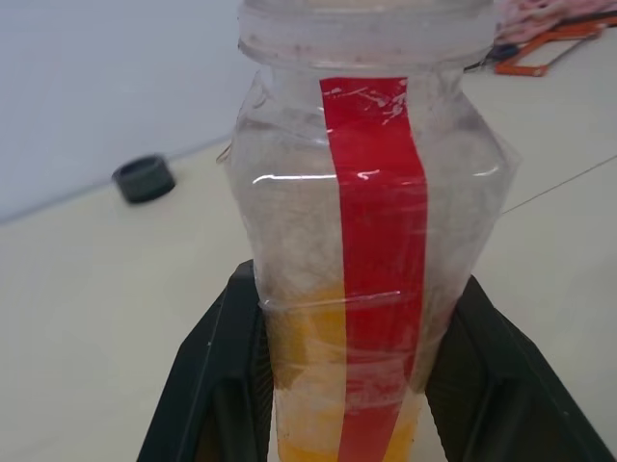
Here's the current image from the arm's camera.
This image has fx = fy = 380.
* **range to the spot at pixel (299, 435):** 0.079 m.
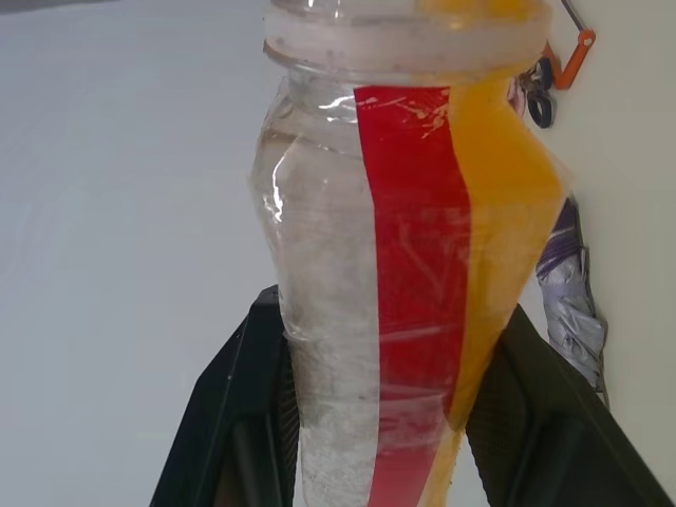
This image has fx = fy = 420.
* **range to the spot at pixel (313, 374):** 0.072 m.
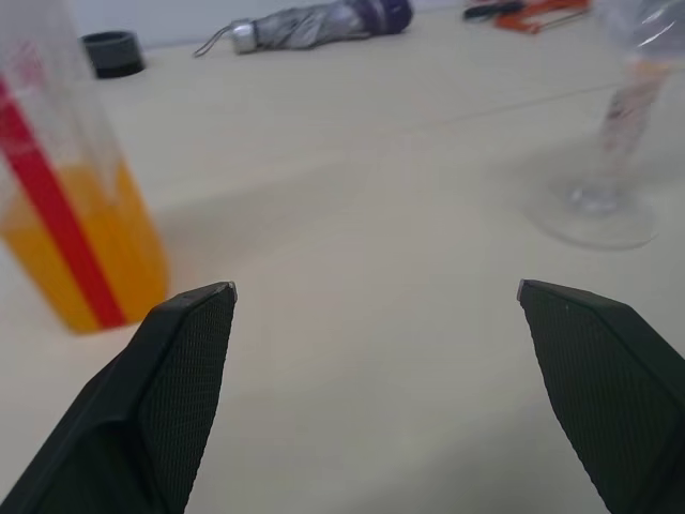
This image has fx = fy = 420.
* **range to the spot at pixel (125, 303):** 0.181 m.
